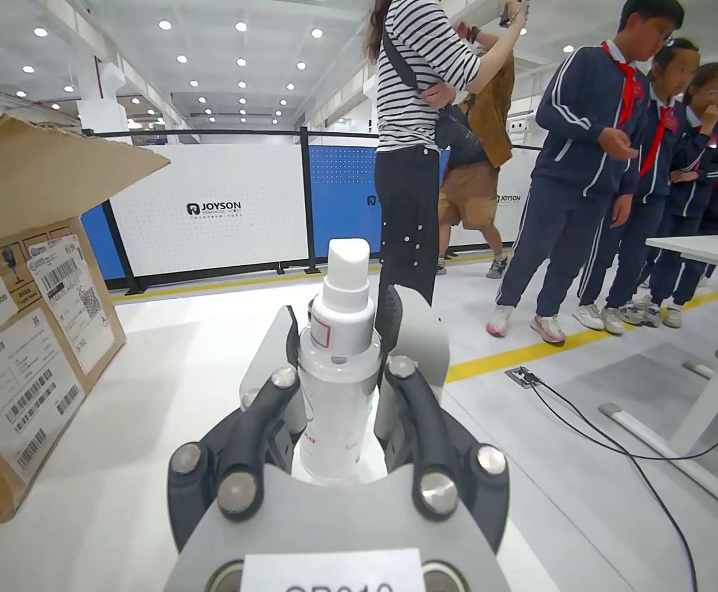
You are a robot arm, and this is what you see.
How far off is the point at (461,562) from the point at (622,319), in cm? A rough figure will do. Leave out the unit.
241

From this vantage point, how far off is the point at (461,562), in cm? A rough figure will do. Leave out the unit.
5

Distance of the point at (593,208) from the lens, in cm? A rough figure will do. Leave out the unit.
125

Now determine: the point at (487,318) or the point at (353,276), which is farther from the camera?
point at (487,318)

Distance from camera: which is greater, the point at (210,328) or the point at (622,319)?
point at (622,319)

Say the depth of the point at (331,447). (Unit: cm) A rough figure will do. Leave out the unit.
12

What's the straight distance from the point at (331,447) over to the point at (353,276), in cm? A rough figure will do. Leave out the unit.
8

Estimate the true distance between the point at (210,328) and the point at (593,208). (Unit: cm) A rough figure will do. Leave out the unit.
169

